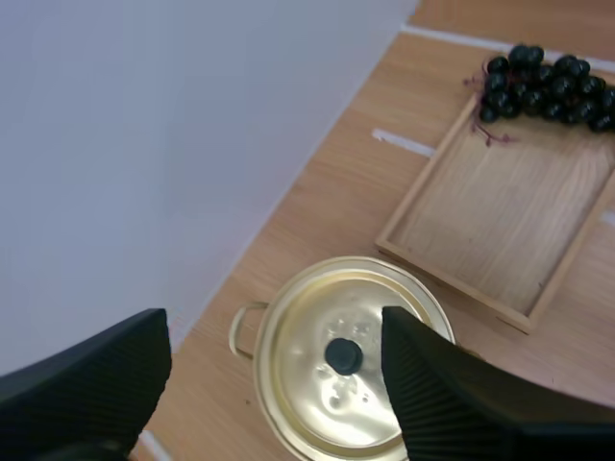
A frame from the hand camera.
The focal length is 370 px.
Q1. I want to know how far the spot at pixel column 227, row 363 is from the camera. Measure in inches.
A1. Roughly 16.7 in.

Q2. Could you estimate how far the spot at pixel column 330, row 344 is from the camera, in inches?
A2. The depth is 11.4 in.

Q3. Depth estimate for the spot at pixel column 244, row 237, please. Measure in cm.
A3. Somewhere near 46.1 cm.

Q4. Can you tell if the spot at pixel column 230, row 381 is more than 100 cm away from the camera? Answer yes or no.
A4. No.

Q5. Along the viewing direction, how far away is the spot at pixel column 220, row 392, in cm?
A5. About 41.5 cm.

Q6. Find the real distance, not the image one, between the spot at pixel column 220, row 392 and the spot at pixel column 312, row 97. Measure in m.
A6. Around 0.355 m, point to point.

